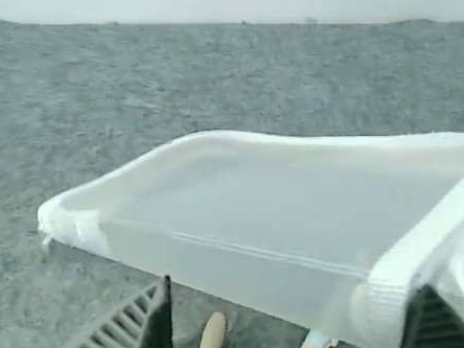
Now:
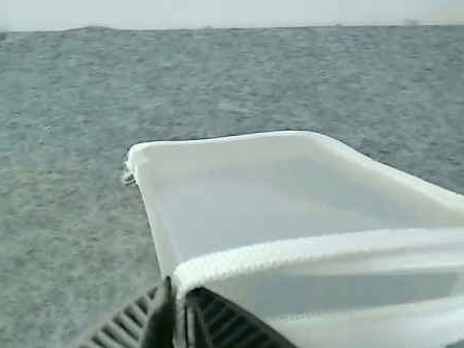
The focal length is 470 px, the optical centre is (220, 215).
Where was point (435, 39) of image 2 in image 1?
[332, 36]
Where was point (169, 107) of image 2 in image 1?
[74, 103]
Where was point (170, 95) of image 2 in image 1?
[75, 91]
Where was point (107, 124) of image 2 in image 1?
[7, 122]
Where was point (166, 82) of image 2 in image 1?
[71, 77]
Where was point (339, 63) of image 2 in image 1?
[244, 59]
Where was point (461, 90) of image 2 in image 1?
[355, 85]
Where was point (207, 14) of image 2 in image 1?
[112, 8]
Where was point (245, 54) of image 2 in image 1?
[151, 50]
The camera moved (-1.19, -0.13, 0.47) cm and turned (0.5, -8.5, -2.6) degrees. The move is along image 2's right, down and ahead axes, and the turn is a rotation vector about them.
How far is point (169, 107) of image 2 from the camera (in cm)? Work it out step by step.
Match in image 1: (74, 103)
Lens distortion: small
Corrected for the turn = (74, 103) rotated by (-0.5, 8.5, 2.6) degrees = (153, 106)
Disparity in x = 153 − 169 = -16 px
Pixels from centre = 153 − 220 = -67 px
Depth = (focal length × move right − pixels from centre × move ahead) / disparity = (470 × (-1.19) − (-67) × 0.47) / (-16) = (-559.3 − (-31.49)) / (-16) = -527.81 / (-16) = 33.0 cm
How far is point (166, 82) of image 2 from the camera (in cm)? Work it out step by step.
Match in image 1: (71, 77)
Lens distortion: small
Corrected for the turn = (71, 77) rotated by (-0.5, 8.5, 2.6) degrees = (151, 81)
Disparity in x = 151 − 166 = -15 px
Pixels from centre = 151 − 220 = -69 px
Depth = (focal length × move right − pixels from centre × move ahead) / disparity = (470 × (-1.19) − (-69) × 0.47) / (-15) = (-559.3 − (-32.43)) / (-15) = -526.87 / (-15) = 35.1 cm
